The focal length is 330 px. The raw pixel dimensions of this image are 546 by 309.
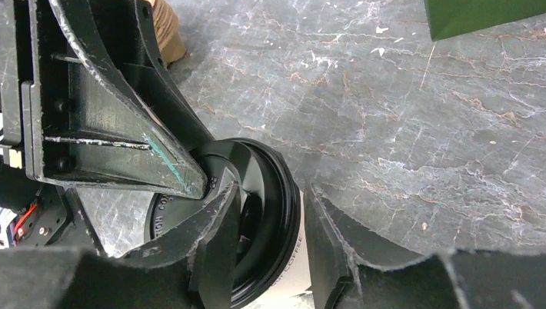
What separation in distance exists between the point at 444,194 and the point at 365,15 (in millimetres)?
190

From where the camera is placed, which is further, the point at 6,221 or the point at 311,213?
the point at 6,221

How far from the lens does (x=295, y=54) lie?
1.131ft

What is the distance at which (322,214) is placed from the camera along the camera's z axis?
104mm

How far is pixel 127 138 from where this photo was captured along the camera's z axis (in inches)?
6.68

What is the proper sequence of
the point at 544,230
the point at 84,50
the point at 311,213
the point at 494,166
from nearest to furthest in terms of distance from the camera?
the point at 311,213, the point at 84,50, the point at 544,230, the point at 494,166

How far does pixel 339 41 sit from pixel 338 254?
289mm

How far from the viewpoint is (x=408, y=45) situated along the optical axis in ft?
0.94

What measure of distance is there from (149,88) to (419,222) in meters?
0.20

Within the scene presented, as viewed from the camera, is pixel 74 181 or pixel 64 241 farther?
pixel 64 241

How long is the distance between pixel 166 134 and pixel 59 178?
2.30 inches

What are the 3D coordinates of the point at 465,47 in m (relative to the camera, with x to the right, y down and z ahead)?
(0.154, -0.086, 0.262)

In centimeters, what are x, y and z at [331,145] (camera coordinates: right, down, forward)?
(5.0, -0.8, 28.3)

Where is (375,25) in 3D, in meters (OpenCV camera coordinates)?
(0.097, -0.122, 0.312)

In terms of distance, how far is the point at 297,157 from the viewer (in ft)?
0.97

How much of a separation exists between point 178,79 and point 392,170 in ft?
0.95

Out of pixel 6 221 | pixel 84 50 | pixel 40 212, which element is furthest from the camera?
pixel 6 221

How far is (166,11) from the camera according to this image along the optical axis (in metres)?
0.38

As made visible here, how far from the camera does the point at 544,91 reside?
8.82 inches

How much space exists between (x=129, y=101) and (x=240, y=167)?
2.46 inches

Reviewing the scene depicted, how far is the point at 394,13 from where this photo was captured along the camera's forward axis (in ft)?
1.01

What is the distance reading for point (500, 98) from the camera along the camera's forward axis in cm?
23.5

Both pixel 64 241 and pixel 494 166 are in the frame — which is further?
pixel 64 241
